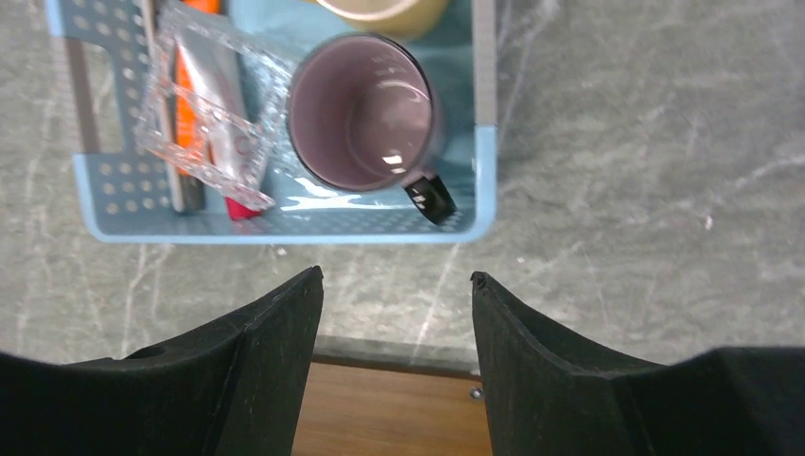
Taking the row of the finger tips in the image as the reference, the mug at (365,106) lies above it.
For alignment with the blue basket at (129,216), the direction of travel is left.
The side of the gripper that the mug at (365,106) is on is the left.
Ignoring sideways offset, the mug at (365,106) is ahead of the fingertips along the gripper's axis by 0.189 m.
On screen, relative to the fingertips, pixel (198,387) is lower.
